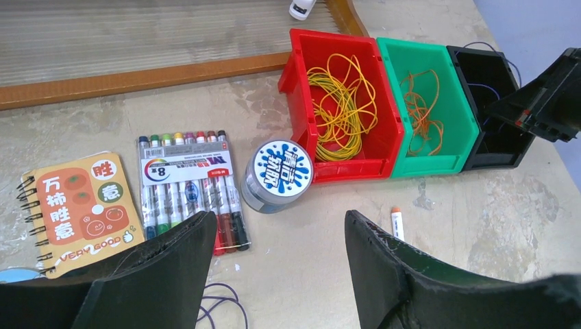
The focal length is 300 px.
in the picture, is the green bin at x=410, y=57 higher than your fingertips Yes
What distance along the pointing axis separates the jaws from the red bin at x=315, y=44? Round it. Approximately 0.28m
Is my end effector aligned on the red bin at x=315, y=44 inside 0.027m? No
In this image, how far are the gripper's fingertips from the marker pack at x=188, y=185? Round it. Approximately 0.19m
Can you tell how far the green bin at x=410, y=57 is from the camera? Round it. Approximately 0.42m
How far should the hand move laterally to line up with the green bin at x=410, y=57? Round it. Right: 0.17m
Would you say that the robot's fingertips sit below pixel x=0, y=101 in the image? Yes
